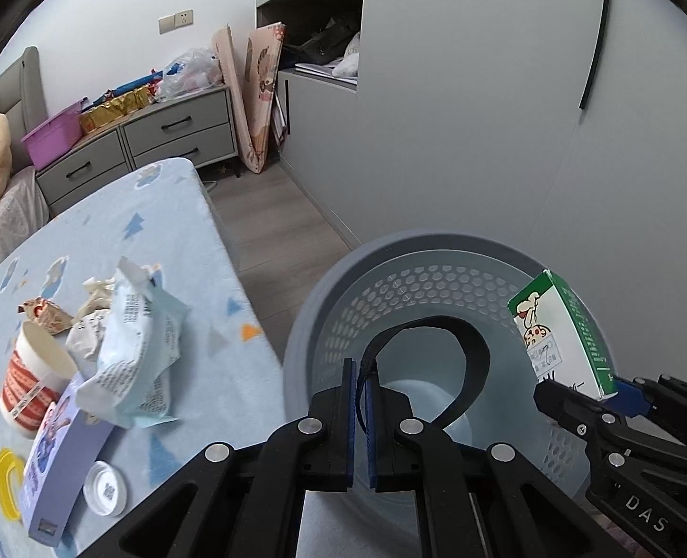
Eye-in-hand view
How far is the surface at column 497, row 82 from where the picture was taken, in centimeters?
29.3 cm
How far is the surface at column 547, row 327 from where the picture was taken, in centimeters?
12.9 cm
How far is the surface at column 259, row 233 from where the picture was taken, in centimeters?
98.8 cm
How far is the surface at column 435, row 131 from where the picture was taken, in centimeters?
44.7 cm
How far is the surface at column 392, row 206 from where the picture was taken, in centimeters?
65.4 cm
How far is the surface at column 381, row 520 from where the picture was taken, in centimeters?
10.2 cm
